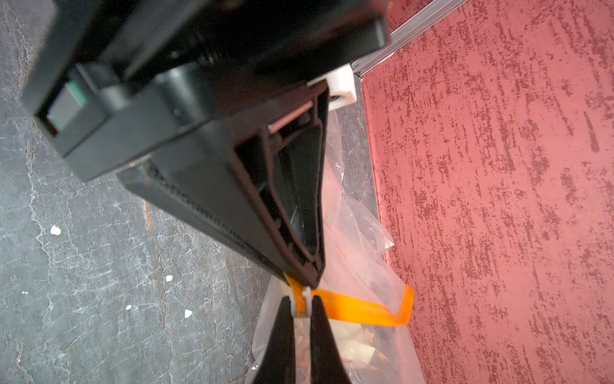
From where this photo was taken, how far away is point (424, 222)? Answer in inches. about 20.9 inches
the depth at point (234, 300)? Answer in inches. about 12.2 inches
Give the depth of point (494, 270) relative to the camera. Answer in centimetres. about 42.4 centimetres
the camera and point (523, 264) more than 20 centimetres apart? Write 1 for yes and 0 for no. 1
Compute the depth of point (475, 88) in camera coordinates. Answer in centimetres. about 47.1 centimetres
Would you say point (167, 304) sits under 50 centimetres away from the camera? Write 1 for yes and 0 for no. 1
